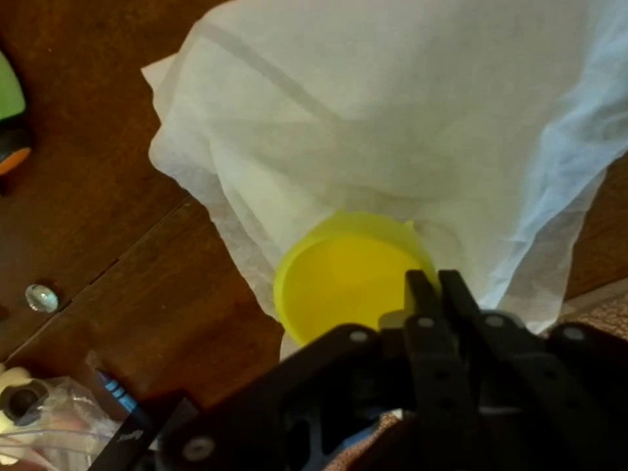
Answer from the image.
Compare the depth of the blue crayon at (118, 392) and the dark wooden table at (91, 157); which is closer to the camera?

I'd say the dark wooden table.

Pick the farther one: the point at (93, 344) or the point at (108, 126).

It would be the point at (93, 344).

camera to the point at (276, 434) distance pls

Close to 9.0 centimeters.

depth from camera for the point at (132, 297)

Roughly 29.8 centimeters from the viewpoint.

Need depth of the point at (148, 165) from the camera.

I'd say 24.1 centimeters.

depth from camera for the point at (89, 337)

33.4 centimeters.

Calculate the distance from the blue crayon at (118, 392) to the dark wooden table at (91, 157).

Best guess: 18.4 centimeters.

